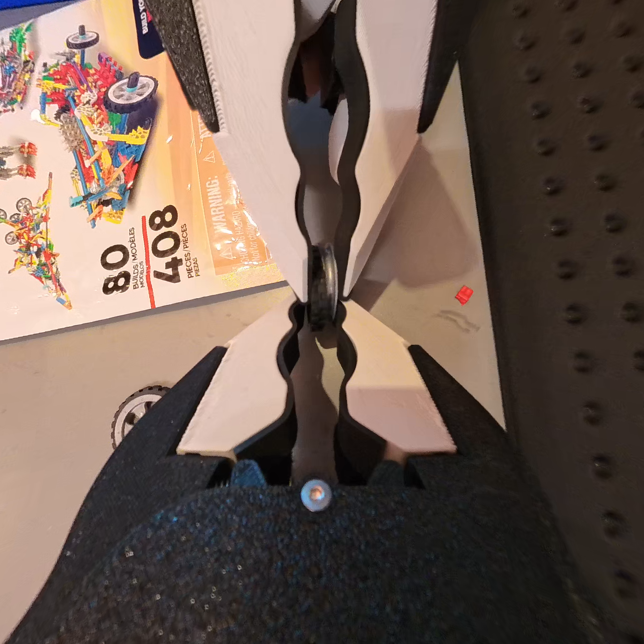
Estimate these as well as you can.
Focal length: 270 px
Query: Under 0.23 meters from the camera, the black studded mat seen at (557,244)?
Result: yes
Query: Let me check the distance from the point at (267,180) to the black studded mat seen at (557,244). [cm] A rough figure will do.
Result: about 14 centimeters
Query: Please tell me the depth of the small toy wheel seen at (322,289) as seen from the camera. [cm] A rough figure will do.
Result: about 12 centimeters
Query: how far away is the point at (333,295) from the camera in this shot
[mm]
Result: about 116 millimeters
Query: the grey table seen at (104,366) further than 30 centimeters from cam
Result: no
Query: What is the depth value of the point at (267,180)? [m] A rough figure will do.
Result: about 0.09 meters
